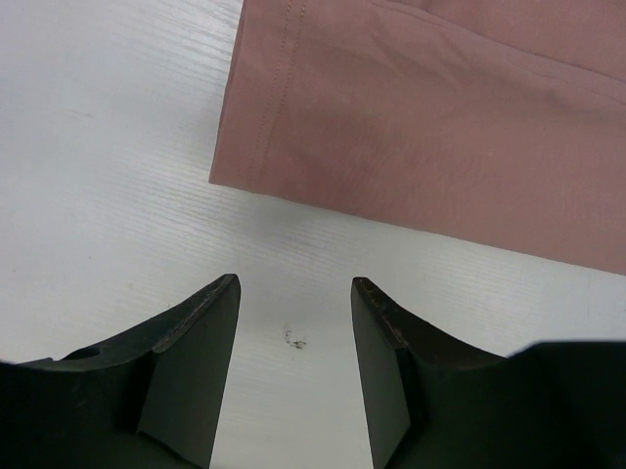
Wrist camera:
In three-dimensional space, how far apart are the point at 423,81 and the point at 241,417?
Around 241 millimetres, point to point.
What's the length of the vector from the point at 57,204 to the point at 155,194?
Somewhere around 53 millimetres.
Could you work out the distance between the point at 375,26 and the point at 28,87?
Approximately 174 millimetres.
